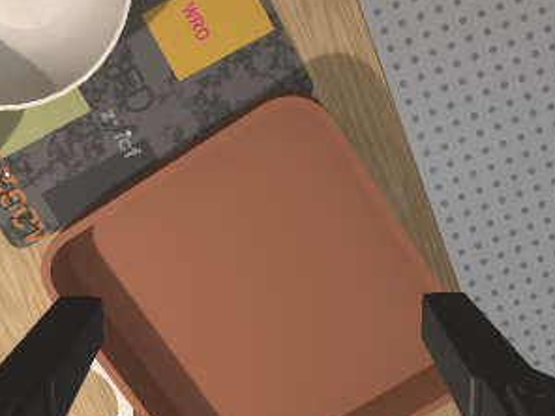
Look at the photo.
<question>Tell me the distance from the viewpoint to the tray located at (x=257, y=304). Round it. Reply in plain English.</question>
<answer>Around 49 cm.</answer>
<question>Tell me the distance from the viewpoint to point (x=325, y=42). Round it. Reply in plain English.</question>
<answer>Around 43 cm.</answer>
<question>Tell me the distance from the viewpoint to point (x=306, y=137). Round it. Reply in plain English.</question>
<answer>Around 45 cm.</answer>
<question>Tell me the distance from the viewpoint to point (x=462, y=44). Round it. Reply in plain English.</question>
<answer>Around 117 cm.</answer>
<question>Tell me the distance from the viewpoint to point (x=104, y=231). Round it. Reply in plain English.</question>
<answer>Around 47 cm.</answer>
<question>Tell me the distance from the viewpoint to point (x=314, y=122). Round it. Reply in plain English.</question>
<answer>Around 44 cm.</answer>
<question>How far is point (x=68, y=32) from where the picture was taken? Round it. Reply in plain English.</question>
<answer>41 cm from the camera.</answer>
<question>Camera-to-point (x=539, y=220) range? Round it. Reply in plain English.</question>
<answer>Somewhere near 129 cm.</answer>
